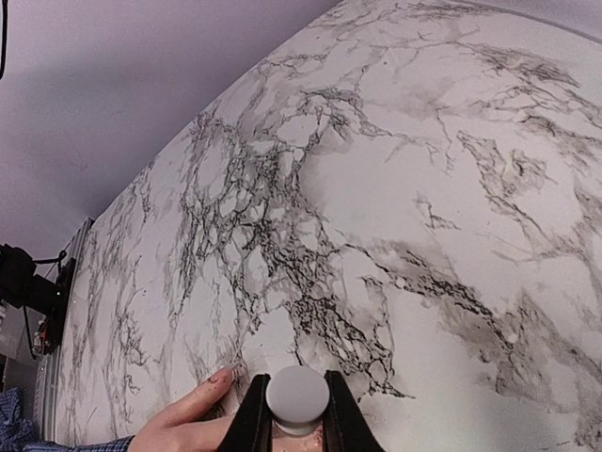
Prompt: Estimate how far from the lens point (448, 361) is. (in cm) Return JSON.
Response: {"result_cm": 12.8}

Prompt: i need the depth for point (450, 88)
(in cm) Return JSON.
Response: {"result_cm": 21.6}

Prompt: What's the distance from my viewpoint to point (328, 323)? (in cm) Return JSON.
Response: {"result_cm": 17.6}

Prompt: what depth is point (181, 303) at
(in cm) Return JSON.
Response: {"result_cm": 26.3}

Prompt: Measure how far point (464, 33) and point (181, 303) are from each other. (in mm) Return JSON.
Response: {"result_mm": 359}

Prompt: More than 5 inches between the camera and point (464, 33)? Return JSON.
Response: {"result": true}

